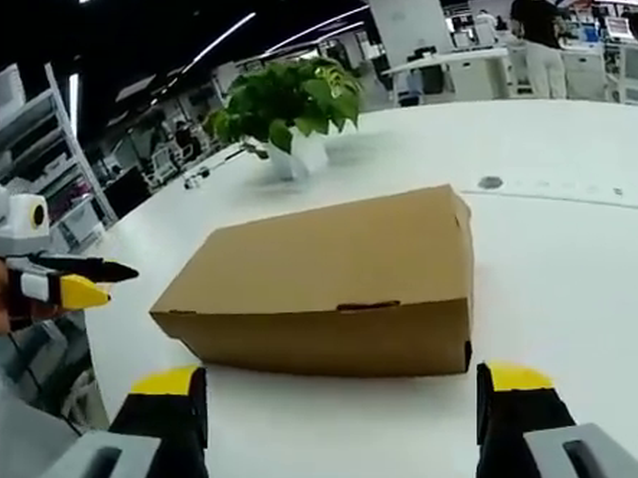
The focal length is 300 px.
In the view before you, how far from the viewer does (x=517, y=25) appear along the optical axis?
1.58 metres

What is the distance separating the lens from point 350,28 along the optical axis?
497.1 centimetres

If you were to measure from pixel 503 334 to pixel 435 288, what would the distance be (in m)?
0.11

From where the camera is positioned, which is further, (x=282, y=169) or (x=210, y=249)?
(x=282, y=169)

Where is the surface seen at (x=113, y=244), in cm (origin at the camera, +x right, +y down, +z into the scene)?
(-83.7, 2.2, 102.7)

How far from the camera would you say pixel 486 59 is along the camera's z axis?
86.58 inches

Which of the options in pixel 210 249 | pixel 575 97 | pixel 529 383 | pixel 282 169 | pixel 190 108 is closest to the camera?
pixel 529 383

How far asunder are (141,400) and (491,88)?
10.624ft

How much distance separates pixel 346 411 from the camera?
8.62 inches

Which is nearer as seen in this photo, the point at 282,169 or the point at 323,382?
the point at 323,382

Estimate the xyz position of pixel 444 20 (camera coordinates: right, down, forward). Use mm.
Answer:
(2099, -3809, 3937)

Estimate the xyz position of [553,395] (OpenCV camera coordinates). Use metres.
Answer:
(0.070, 0.048, 0.062)

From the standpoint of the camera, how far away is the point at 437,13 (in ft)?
12.80

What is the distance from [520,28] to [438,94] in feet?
8.16

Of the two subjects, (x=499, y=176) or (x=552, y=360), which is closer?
(x=552, y=360)

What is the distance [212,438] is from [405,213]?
10.86 inches

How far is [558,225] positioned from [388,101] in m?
4.83

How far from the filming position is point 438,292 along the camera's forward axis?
0.16 metres

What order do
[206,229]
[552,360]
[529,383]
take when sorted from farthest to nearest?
[206,229], [552,360], [529,383]

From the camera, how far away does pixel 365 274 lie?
0.20 meters

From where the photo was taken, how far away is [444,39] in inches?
161.87

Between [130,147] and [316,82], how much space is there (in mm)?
6460

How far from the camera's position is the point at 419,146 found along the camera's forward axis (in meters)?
0.64
